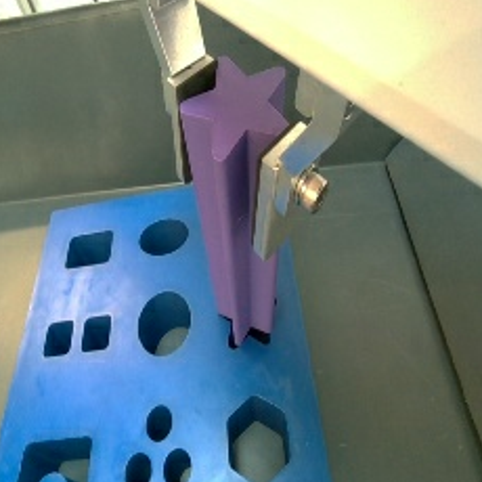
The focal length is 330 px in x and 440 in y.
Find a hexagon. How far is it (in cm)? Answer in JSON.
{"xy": [258, 439], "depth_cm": 25.9}
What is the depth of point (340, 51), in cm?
7.1
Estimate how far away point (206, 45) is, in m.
0.318
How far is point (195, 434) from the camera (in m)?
0.221
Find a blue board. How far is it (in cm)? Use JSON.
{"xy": [128, 371], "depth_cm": 24.6}
